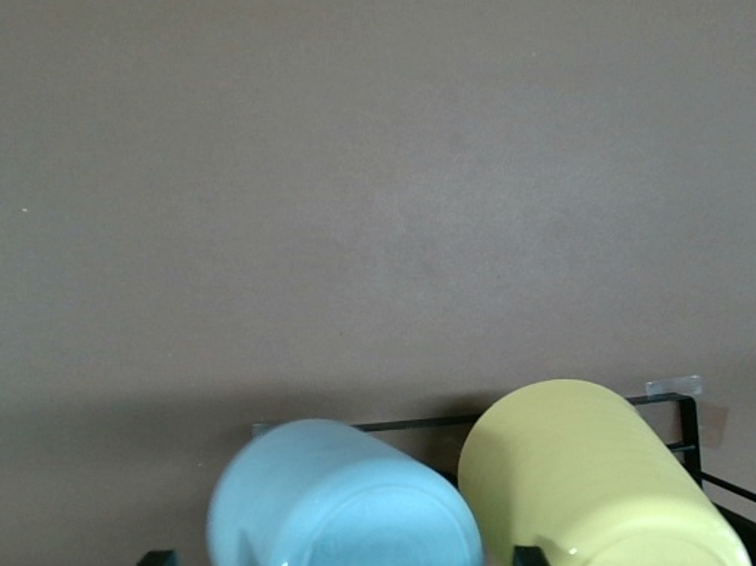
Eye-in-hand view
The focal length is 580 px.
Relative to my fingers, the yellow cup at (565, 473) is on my right.
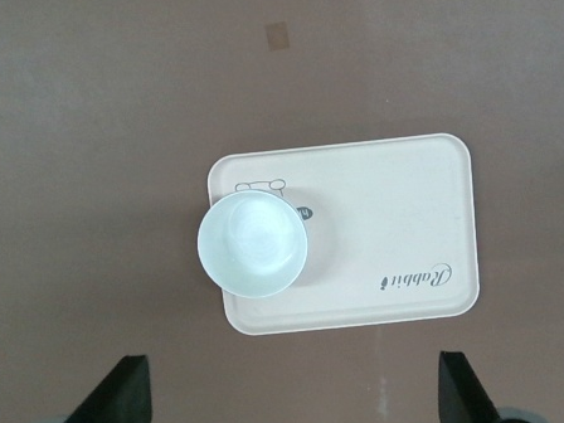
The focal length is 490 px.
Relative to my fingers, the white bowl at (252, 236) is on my left.
